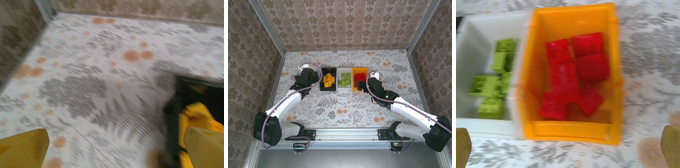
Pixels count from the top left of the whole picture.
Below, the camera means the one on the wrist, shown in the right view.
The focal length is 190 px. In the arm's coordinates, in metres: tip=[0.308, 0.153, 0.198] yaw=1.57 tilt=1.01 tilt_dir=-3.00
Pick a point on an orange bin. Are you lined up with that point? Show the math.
Orange bin: pixel (567, 23)
Where the gripper would land if lowered vertically: (597, 164)
Offset right in the image ≈ -0.020 m
Offset up in the image ≈ 0.188 m
Image right, in the arm's axes = (cos(yaw), sin(yaw)) = (cos(1.57), sin(1.57)) = (0.001, 1.000)
Image up, in the arm's axes = (-sin(yaw), cos(yaw)) = (-1.000, 0.001)
Move = offset right × image right + offset up × image up = -0.020 × (0.001, 1.000) + 0.188 × (-1.000, 0.001) = (-0.188, -0.020) m
Goal = tip + move = (0.308, 0.153) + (-0.188, -0.020) = (0.120, 0.133) m
Distance to move = √((-0.188)² + (-0.020)²) = 0.189 m
Lined up (within 0.02 m)? 0.189 ≥ 0.02, so no
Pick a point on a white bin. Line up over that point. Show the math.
White bin: pixel (478, 33)
Where the gripper would land if lowered vertically: (597, 164)
Offset right in the image ≈ -0.174 m
Offset up in the image ≈ 0.199 m
Image right, in the arm's axes = (cos(yaw), sin(yaw)) = (cos(1.57), sin(1.57)) = (0.001, 1.000)
Image up, in the arm's axes = (-sin(yaw), cos(yaw)) = (-1.000, 0.001)
Move = offset right × image right + offset up × image up = -0.174 × (0.001, 1.000) + 0.199 × (-1.000, 0.001) = (-0.199, -0.174) m
Goal = tip + move = (0.308, 0.153) + (-0.199, -0.174) = (0.109, -0.021) m
Distance to move = √((-0.199)² + (-0.174)²) = 0.264 m
Lined up before the move (within 0.02 m)? 0.264 ≥ 0.02, so no
